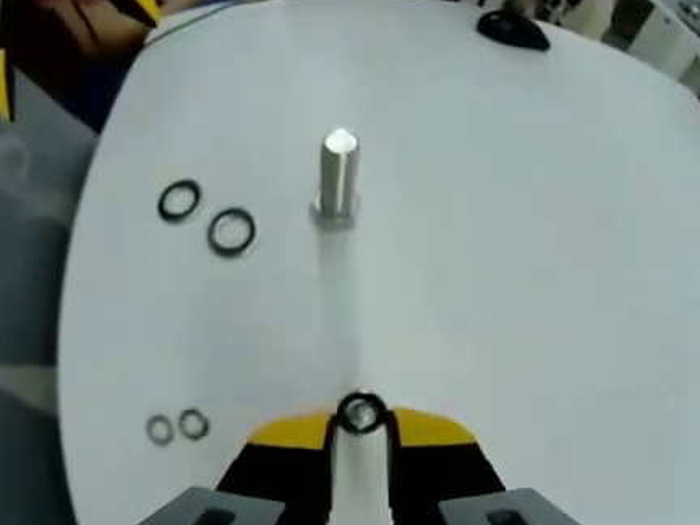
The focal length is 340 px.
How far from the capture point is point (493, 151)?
0.259 metres

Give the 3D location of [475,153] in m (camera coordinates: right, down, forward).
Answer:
(0.102, -0.088, 0.255)

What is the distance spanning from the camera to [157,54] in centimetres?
29.4

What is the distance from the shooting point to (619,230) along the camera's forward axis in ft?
0.791

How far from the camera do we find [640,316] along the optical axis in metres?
0.209

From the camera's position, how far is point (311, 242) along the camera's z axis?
0.215 metres

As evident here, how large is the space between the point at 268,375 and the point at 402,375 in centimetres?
7.6

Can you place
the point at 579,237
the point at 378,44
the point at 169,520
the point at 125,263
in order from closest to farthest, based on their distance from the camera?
the point at 169,520 → the point at 125,263 → the point at 579,237 → the point at 378,44

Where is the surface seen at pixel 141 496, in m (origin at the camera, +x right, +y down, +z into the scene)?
(-0.125, 0.141, 0.143)

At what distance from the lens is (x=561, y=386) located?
7.34 inches

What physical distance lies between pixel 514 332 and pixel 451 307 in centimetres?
4.7

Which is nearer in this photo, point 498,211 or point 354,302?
point 354,302

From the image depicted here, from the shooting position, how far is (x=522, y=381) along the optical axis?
0.187 metres

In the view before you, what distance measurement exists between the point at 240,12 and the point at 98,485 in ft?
1.626

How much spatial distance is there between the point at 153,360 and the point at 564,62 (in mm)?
564

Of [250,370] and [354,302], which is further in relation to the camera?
[354,302]

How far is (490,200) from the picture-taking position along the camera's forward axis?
0.238 meters
